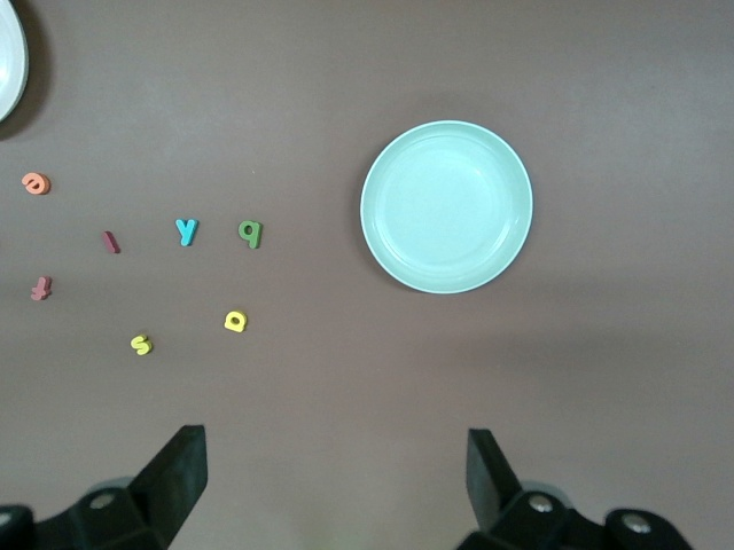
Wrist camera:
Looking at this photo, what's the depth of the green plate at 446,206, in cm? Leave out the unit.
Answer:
53.2
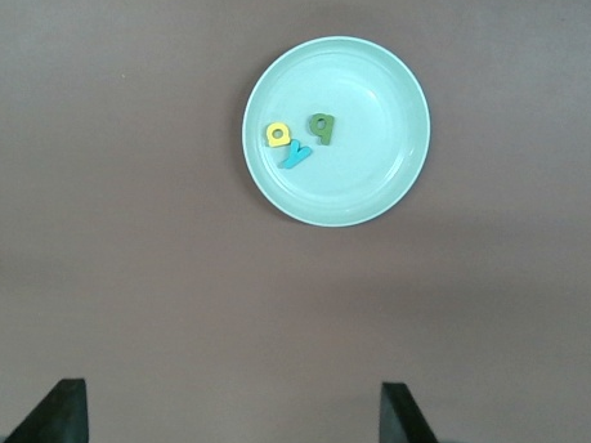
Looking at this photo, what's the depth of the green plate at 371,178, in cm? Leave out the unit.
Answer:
55.8
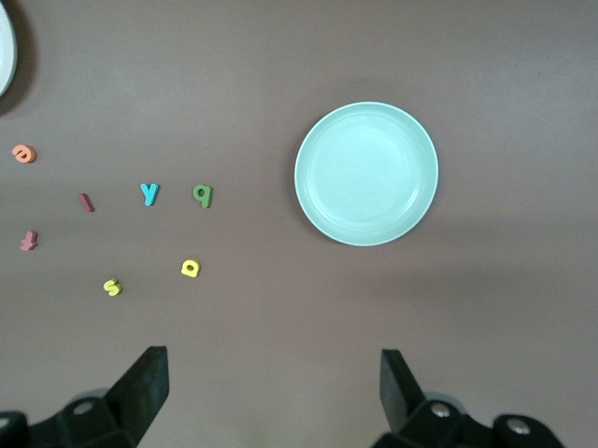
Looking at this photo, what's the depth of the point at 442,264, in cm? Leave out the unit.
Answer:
55.0
